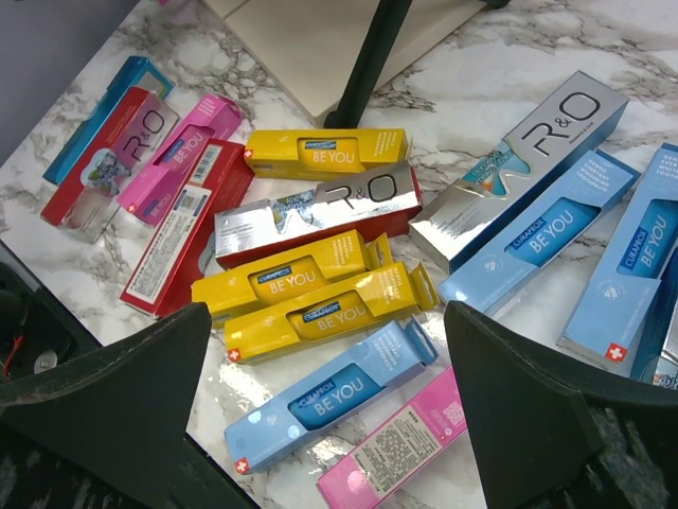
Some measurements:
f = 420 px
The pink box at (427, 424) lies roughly 171mm from the fingertips.
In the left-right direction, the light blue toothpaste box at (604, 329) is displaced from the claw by 175mm to the right.
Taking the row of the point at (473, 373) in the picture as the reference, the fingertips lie above it.
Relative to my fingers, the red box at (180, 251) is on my left.
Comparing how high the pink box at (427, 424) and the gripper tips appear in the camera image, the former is lower.
